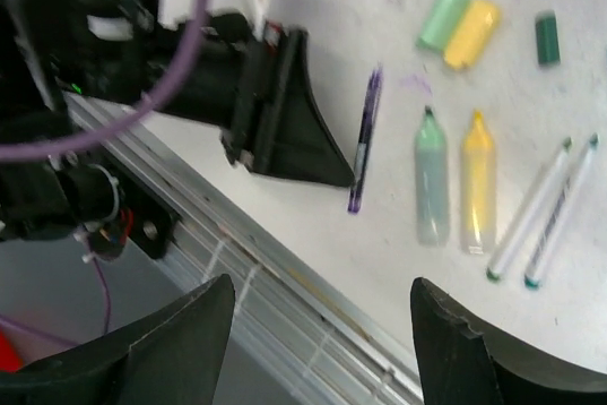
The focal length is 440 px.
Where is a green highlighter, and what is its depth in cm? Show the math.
Pixel: (431, 174)
Edges: (428, 106), (434, 244)
Span in pixels = √((434 − 428)² + (244 − 106)²) = 138 px
True span ≈ 10.5 cm
Distance from the camera = focal length × true span / span in pixels = 440 × 10.5 / 138 = 33.5 cm
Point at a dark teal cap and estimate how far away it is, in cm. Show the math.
Pixel: (546, 36)
Edges: (544, 13), (549, 66)
Span in pixels = √((549 − 544)² + (66 − 13)²) = 53 px
True span ≈ 3.4 cm
Distance from the camera = focal length × true span / span in pixels = 440 × 3.4 / 53 = 28.2 cm
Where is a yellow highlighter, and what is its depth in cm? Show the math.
Pixel: (480, 180)
Edges: (478, 110), (478, 253)
Span in pixels = 253 − 110 = 143 px
True span ≈ 10.6 cm
Distance from the camera = focal length × true span / span in pixels = 440 × 10.6 / 143 = 32.6 cm
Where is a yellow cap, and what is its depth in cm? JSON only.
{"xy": [473, 33], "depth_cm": 29.5}
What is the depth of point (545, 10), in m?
0.29
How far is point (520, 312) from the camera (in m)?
0.34
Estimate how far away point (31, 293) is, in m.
0.68
